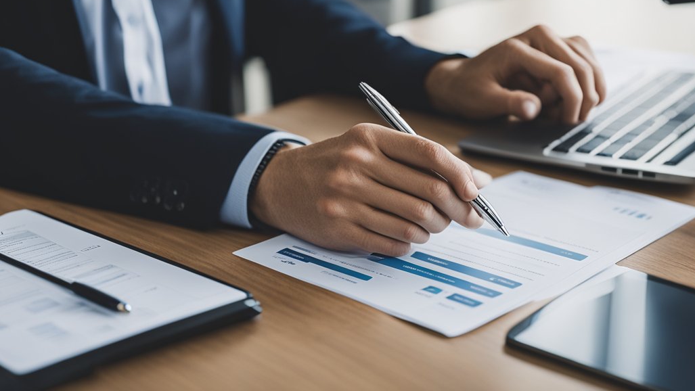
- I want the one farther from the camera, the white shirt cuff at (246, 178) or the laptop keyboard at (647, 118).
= laptop keyboard
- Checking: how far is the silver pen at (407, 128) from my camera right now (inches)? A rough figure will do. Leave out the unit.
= 33
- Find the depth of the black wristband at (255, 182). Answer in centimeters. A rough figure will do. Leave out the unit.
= 85
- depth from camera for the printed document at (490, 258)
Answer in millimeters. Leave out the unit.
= 804
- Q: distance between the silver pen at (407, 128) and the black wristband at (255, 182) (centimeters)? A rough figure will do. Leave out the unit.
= 10
